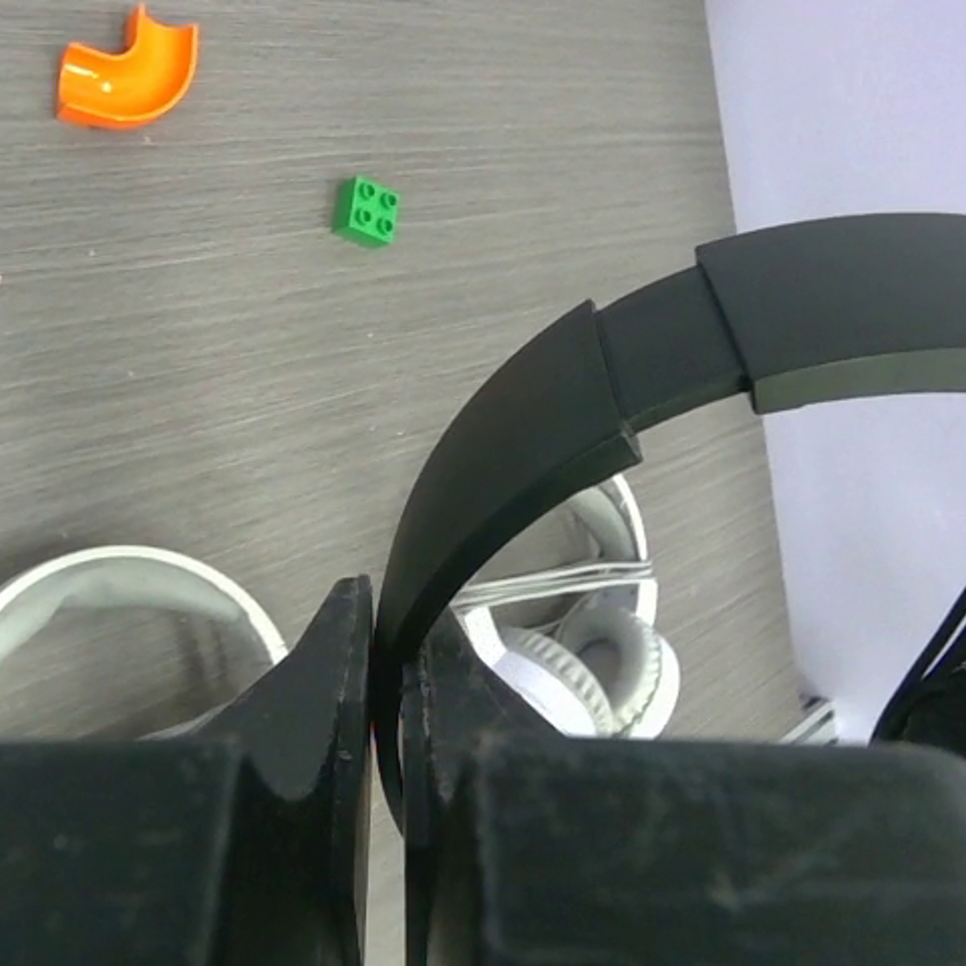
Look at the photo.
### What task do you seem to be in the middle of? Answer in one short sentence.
I seem to be picking up or moving a pair of black headphones, holding them by the band.

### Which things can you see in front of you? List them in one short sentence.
I can see a black headphone band in my gripper, white headphones, a curved white-rimmed object, a small green toy brick and a curved orange plastic piece.

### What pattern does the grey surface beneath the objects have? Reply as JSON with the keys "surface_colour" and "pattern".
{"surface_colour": "grey", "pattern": "fine wood-grain streaks"}

### Please work out how wide the small green brick at (x=367, y=208) is.
approximately 4 cm

